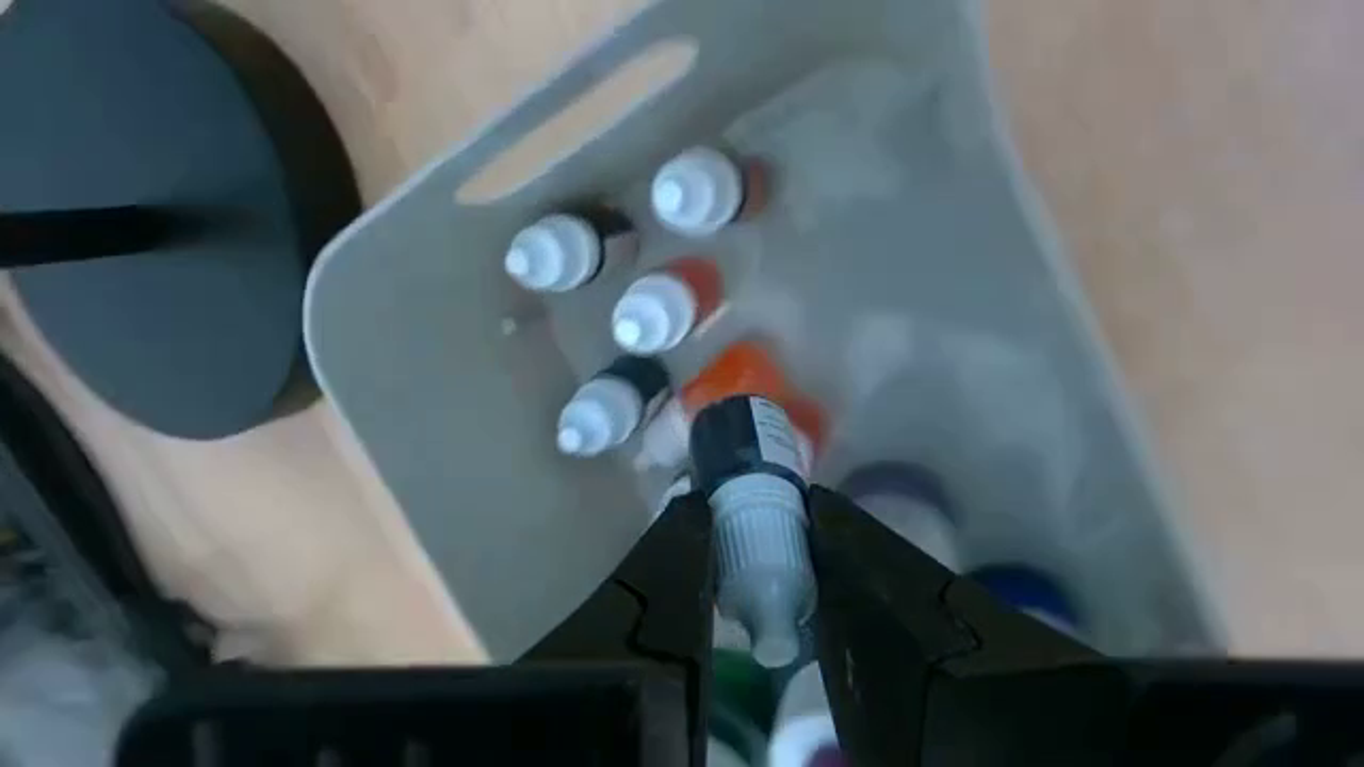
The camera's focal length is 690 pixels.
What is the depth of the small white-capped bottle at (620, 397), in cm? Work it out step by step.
Physical size ≈ 3.8 cm
Opposite edges: (561, 451), (660, 362)
Size in pixels = sqrt((660 - 561)^2 + (451 - 362)^2) = 133 px
Distance from the camera = focal length * physical size / size in pixels = 690 * 3.8 / 133 = 19.7 cm
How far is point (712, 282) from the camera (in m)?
0.191
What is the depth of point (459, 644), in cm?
27.1
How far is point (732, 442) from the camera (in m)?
0.109
